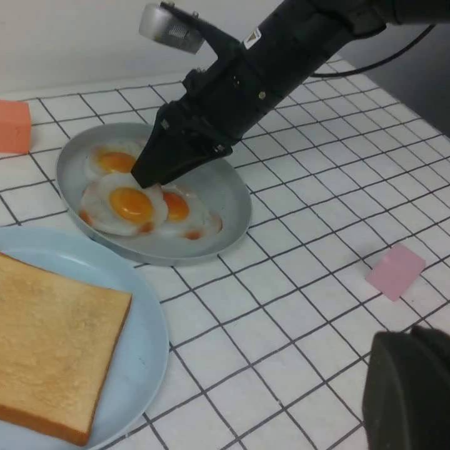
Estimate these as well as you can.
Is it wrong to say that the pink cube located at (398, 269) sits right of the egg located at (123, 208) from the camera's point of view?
no
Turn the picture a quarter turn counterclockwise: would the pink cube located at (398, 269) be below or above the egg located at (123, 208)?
above
